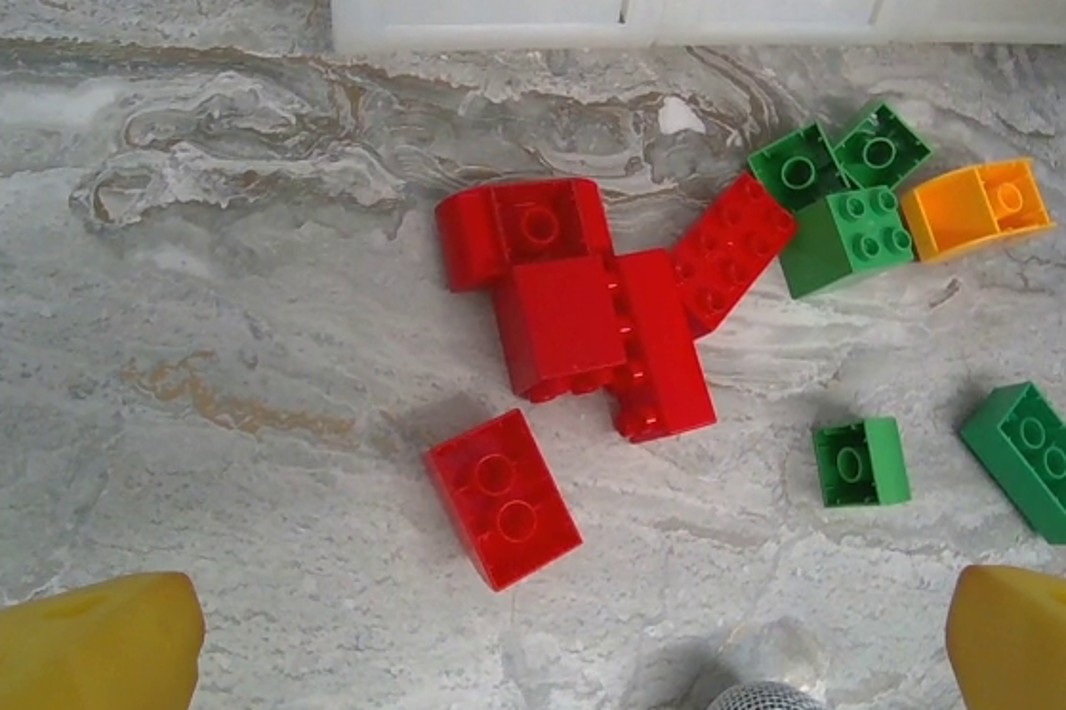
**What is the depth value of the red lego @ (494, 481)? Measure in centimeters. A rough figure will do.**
24cm

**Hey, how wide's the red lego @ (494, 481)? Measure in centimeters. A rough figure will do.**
3cm

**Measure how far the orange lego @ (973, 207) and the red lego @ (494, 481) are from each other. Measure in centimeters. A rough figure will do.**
23cm

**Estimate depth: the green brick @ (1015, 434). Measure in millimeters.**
308mm

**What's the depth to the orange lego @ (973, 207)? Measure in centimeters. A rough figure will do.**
31cm

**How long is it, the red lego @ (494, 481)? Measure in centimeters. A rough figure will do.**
5cm

